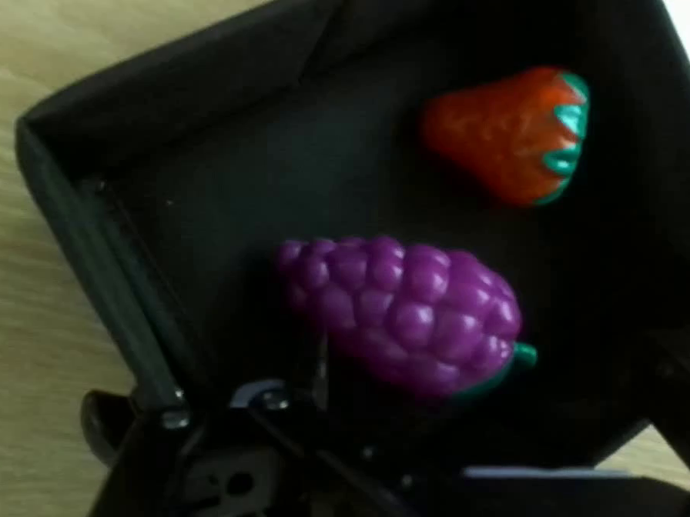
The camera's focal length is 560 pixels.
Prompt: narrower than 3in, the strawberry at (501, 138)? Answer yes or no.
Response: yes

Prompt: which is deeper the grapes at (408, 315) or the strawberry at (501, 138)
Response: strawberry

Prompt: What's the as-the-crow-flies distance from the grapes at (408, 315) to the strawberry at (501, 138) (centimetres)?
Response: 7.1

